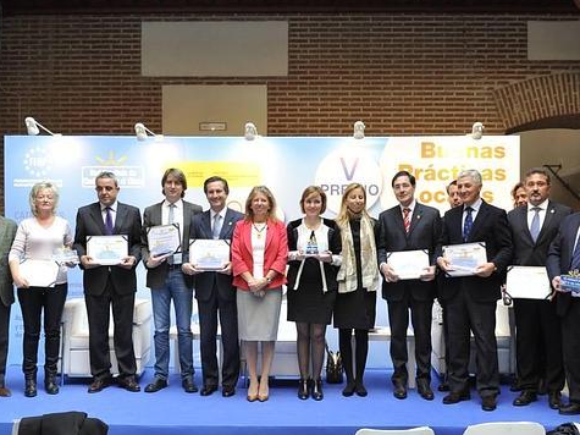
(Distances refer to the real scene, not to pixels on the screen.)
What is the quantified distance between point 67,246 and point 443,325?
299 centimetres

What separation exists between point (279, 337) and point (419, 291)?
4.24 ft

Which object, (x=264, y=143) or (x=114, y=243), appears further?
(x=264, y=143)

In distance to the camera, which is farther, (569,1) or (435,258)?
(569,1)

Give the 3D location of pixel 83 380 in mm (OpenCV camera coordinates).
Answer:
(-1731, 1368, 5652)

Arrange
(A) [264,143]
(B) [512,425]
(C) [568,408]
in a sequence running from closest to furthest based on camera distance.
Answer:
1. (B) [512,425]
2. (C) [568,408]
3. (A) [264,143]

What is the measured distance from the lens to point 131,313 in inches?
208

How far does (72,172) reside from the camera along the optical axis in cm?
693

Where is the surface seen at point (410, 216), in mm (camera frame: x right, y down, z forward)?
(906, -5, 5011)

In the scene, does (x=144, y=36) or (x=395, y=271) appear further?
(x=144, y=36)

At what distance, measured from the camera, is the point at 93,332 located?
5.21 meters

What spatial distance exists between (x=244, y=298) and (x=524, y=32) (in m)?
5.33

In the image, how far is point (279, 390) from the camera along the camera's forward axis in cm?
533

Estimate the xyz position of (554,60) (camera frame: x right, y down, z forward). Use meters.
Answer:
(3.24, -1.92, 8.15)

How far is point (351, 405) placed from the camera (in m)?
4.84

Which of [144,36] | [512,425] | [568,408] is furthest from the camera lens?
[144,36]

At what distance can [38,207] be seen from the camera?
4.98 meters

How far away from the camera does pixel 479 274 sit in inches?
184

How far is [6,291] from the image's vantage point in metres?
5.04

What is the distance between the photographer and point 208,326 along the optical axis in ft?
16.9

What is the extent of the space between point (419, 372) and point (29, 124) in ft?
14.8

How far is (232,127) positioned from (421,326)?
409cm

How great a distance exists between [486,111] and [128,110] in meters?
4.38
